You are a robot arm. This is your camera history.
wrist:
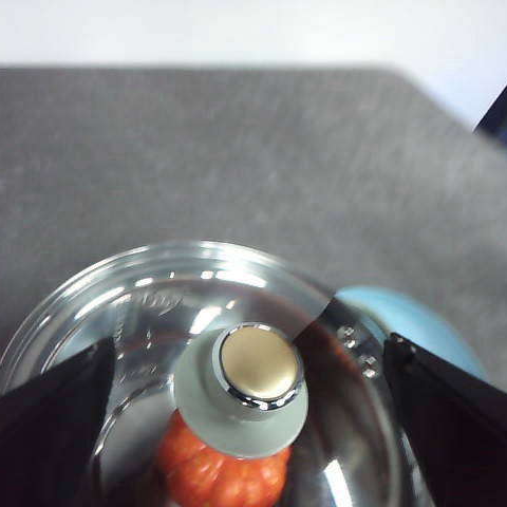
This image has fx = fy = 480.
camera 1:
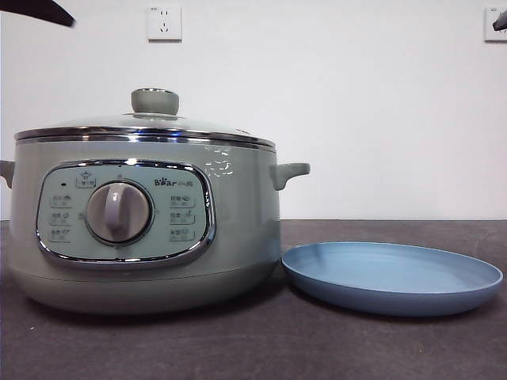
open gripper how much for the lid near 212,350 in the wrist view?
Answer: 6 cm
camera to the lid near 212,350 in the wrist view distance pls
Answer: 23 cm
